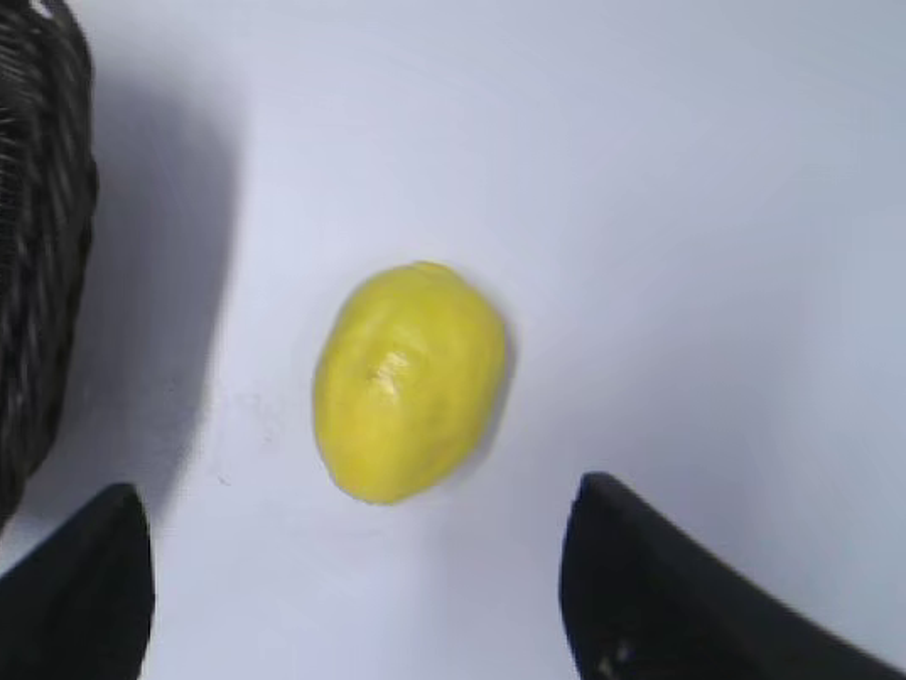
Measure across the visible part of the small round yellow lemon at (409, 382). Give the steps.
Actual span: about 8.3 cm
Edges: (352, 497), (462, 278)
Span in pixels = sqrt((462 - 352)^2 + (497 - 278)^2) = 245 px
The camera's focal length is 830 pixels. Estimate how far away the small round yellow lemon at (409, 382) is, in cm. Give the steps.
Distance from the camera = focal length * actual span / span in pixels = 830 * 8.3 / 245 = 28.1 cm
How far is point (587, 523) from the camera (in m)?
0.108
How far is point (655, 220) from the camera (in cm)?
30.1
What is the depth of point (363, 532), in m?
0.336
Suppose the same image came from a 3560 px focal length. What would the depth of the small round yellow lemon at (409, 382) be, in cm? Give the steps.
Distance from the camera = focal length * actual span / span in pixels = 3560 * 8.3 / 245 = 120.6 cm
